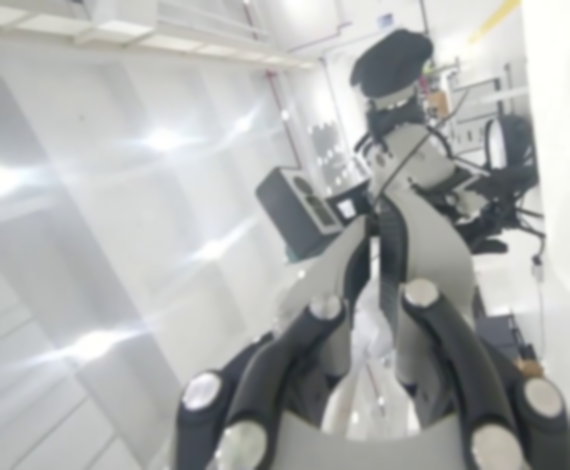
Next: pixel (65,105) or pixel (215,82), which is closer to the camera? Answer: pixel (65,105)
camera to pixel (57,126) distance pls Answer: approximately 4.35 m
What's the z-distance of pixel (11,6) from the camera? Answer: approximately 3.96 m
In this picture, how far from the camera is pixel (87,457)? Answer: approximately 4.29 m
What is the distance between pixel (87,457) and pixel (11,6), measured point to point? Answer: approximately 4.61 m
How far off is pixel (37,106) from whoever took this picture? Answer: approximately 4.26 m
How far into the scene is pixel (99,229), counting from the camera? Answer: approximately 4.40 m
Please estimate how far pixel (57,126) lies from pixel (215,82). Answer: approximately 2.40 m
